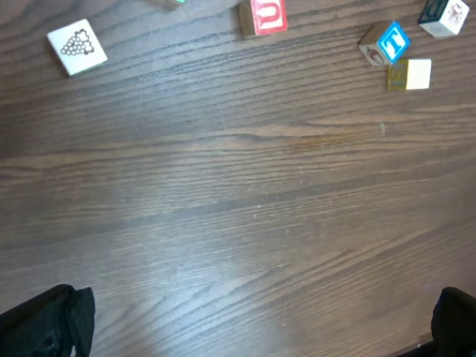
Operator: So if the yellow cube located at (411, 70) were to go to where the blue-topped cube located at (384, 43) is, what's that move in the camera's left/right, up/down and forward/back? I need it in mm.
Robot: left by 35 millimeters, up by 20 millimeters, back by 18 millimeters
Operator: Is the yellow cube located at (411, 70) too wide for a 50 millimeters grip? (yes/no)
Robot: no
